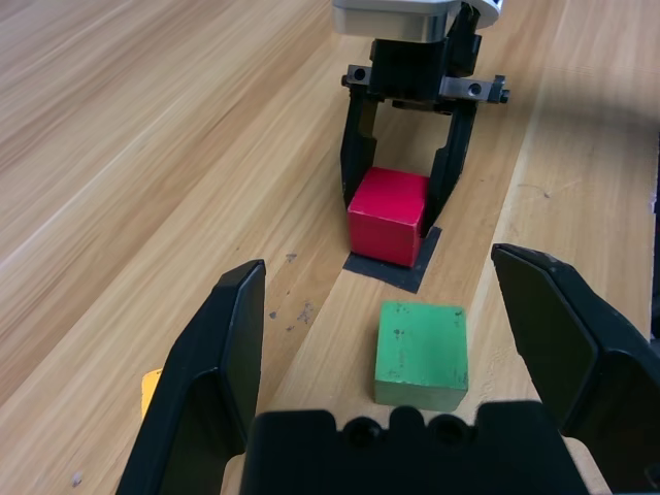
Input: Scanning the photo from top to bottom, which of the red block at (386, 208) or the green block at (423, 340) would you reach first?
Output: the red block
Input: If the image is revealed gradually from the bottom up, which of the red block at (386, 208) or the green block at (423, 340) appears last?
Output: the red block
